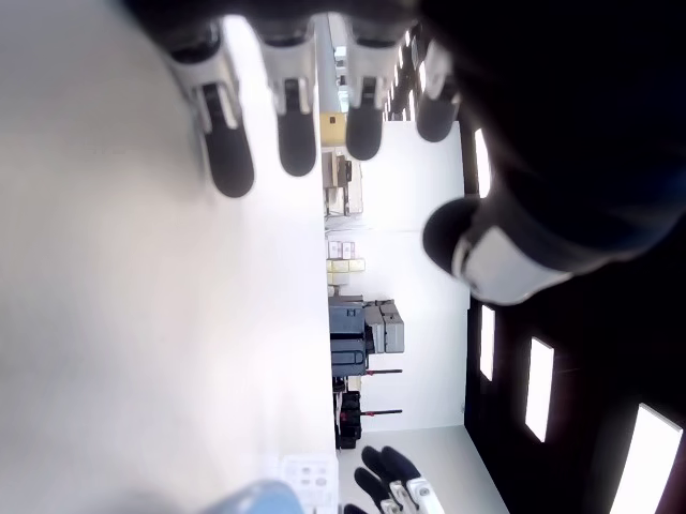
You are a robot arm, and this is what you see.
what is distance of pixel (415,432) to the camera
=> About 4276 millimetres from the camera.
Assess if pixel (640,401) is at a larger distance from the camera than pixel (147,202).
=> Yes.
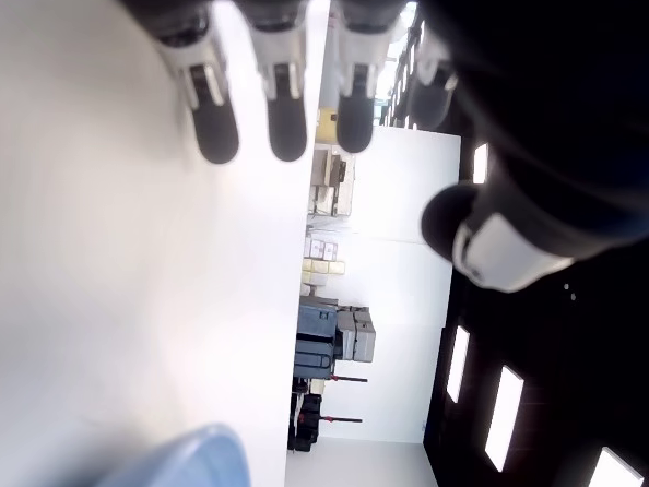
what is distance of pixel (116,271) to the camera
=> About 86 millimetres from the camera.
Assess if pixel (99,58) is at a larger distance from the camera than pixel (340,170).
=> No.
